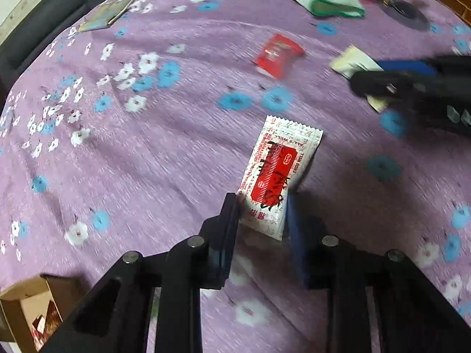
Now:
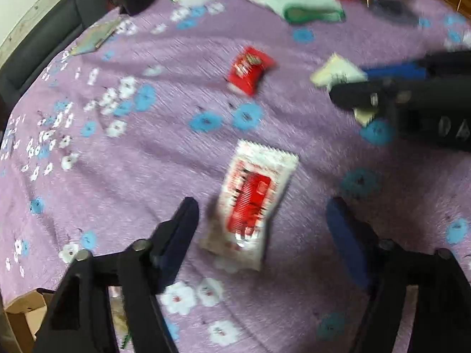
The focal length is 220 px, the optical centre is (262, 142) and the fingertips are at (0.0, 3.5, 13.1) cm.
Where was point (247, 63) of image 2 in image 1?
[279, 49]
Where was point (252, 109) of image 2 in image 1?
[283, 93]
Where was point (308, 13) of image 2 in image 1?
[332, 8]
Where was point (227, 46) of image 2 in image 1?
[254, 31]
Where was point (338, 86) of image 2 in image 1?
[359, 73]
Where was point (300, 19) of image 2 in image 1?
[325, 12]
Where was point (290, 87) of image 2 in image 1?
[317, 75]
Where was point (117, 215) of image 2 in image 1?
[136, 192]
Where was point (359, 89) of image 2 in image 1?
[378, 78]
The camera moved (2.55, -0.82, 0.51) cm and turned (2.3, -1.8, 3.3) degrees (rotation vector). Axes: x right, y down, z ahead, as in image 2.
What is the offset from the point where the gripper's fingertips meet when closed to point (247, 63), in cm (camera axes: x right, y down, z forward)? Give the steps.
Match in image 1: (279, 49)
Lens distortion: small
Corrected for the turn = (279, 49) rotated by (-2.3, 1.8, -3.3) degrees = (281, 58)
Shift in x = 281 - 247 = 34 px
Pixels from centre = 281 - 262 = 19 px
Depth = (focal length * move right - pixels from centre * move ahead) / shift = (220 * 2.55 - 19 * 0.51) / 34 = (561 - 9.69) / 34 = 551.31 / 34 = 16.2 cm
Right of the camera ≈ -1.2 cm
Down from the camera ≈ -6.0 cm
Offset = (right, down, depth) - fingertips = (-1.2, -6.0, 16.2) - (0.0, 3.5, 13.1) = (-1.2, -9.5, 3.1) cm
Would the fingertips close on that exact spot? no
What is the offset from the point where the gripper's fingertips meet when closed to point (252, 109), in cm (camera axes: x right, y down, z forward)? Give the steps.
Match in image 1: (283, 93)
Lens distortion: small
Corrected for the turn = (283, 93) rotated by (-2.3, 1.8, -3.3) degrees = (287, 101)
Shift in x = 287 - 252 = 35 px
Pixels from centre = 287 - 262 = 25 px
Depth = (focal length * move right - pixels from centre * move ahead) / shift = (220 * 2.55 - 25 * 0.51) / 35 = (561 - 12.75) / 35 = 548.25 / 35 = 15.7 cm
Right of the camera = (x - centre x) * depth / focal length = (252 - 262) * 15.7 / 220 = -0.7 cm
Down from the camera = (y - centre y) * depth / focal length = (109 - 142) * 15.7 / 220 = -2.4 cm
Offset = (right, down, depth) - fingertips = (-0.7, -2.4, 15.7) - (0.0, 3.5, 13.1) = (-0.7, -5.9, 2.6) cm
Would the fingertips close on that exact spot? no
